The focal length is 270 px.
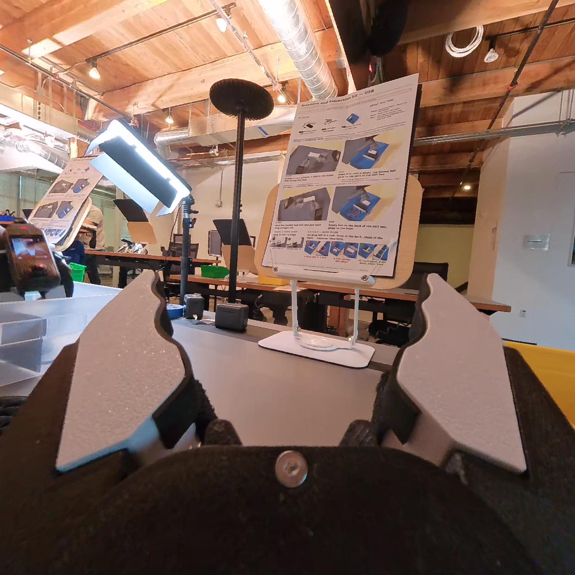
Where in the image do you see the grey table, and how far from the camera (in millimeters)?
[282, 388], 387 millimeters

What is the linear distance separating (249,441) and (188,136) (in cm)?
463.0

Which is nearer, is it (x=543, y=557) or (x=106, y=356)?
(x=543, y=557)

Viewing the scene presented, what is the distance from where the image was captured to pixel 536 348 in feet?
1.031

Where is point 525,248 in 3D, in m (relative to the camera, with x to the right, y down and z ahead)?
(3.317, -0.561, 3.747)

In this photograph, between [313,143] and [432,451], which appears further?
[313,143]

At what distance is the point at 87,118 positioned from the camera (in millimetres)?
4478

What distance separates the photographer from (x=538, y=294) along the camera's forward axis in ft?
12.186

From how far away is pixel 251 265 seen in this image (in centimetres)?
218.1

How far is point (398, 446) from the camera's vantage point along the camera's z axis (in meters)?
0.258

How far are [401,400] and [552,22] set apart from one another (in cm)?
442.2

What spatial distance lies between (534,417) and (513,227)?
4953 mm

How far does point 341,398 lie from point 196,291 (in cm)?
218.6

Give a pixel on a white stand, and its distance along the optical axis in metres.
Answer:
(317, 348), 0.560 metres

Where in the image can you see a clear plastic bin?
(3,342)

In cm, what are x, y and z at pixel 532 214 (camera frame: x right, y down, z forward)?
(337.6, -102.4, 369.8)

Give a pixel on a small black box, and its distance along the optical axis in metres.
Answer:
(232, 316), 0.674 metres

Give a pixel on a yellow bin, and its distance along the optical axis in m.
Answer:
(564, 381), 0.305 m

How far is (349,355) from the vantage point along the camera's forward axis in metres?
0.544

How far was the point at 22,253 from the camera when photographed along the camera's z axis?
370mm

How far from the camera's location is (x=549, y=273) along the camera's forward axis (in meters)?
3.656
